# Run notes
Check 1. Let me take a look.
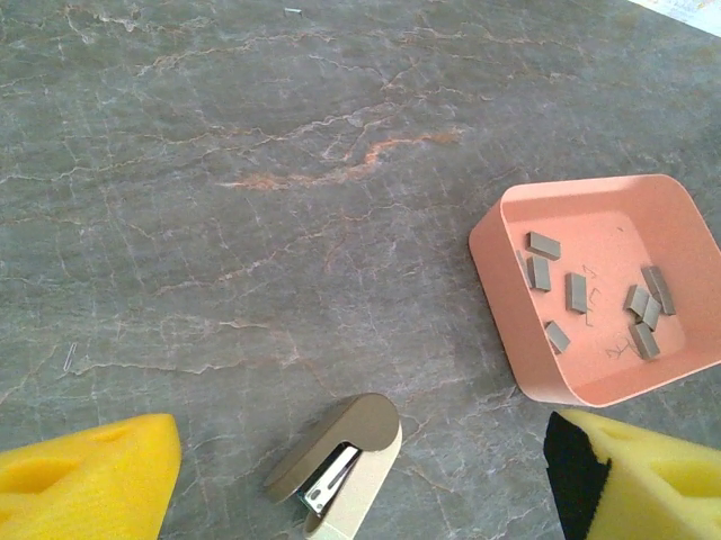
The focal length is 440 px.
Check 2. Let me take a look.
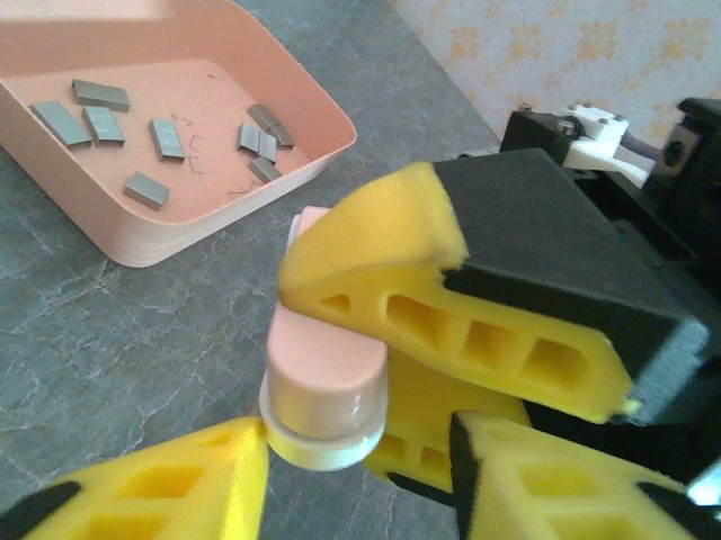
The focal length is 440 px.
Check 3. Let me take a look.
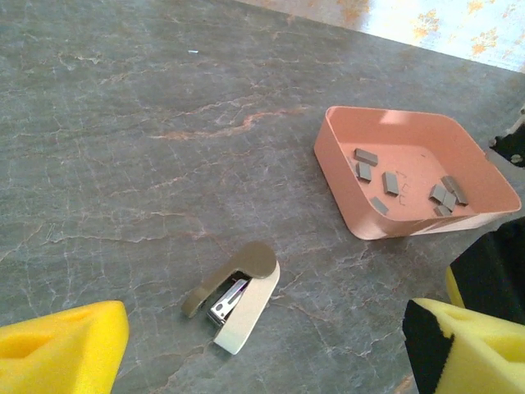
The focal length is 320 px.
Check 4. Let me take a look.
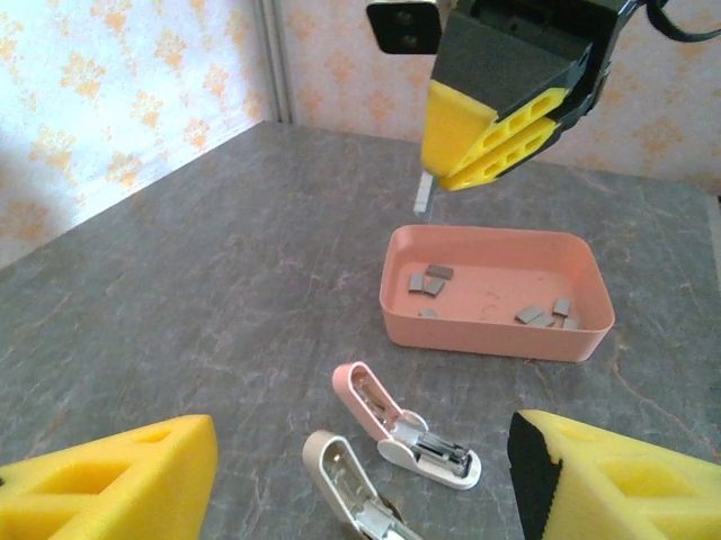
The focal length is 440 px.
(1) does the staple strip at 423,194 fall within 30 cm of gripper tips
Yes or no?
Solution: yes
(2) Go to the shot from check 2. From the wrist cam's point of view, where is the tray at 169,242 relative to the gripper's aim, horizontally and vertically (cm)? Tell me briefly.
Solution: About 8.1 cm to the left and 0.1 cm up.
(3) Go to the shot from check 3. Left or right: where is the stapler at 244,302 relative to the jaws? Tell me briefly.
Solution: The answer is left.
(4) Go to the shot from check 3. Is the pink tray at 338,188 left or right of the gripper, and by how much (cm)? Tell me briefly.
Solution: Close to 6.7 cm to the right.
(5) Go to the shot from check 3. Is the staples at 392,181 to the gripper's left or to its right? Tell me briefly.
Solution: I'm going with right.
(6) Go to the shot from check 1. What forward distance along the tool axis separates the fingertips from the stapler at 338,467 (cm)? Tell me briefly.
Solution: I'd say 6.8 cm.
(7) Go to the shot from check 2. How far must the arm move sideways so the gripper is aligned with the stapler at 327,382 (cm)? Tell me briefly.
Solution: Best guess: 0.6 cm to the left.
